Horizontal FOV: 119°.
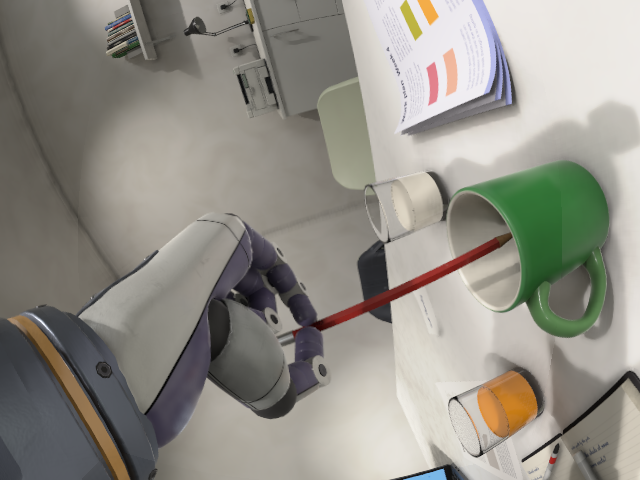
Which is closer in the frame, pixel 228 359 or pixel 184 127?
pixel 228 359

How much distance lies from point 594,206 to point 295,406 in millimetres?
1675

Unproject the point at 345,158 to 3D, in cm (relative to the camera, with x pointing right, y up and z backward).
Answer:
(8.5, 27.3, -100.7)

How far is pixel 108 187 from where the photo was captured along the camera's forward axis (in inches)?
88.37

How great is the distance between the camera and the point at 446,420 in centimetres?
62.4

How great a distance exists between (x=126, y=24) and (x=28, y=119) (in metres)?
1.288

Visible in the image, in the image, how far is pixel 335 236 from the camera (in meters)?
2.639

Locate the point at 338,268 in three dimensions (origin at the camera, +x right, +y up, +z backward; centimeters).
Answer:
(13.9, -21.4, -231.2)

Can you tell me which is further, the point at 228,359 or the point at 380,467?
the point at 380,467

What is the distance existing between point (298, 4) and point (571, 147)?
73.11 inches

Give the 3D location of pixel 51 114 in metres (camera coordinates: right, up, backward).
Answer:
(-2.249, 1.051, -1.736)

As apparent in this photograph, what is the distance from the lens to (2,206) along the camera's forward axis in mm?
1340

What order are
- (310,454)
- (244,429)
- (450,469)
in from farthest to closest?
(244,429) → (310,454) → (450,469)

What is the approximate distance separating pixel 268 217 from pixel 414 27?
260.5cm

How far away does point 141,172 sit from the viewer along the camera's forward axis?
2271 millimetres

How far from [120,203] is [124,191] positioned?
13.1 cm

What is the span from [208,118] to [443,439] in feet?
8.075

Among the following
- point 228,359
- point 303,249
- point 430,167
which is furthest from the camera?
point 303,249

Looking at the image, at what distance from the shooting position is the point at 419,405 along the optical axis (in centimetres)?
87.7

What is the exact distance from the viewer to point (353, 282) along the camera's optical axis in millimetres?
2161

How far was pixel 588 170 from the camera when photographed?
0.148 m

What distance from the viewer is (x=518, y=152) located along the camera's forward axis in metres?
0.215

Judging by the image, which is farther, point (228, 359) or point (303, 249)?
point (303, 249)
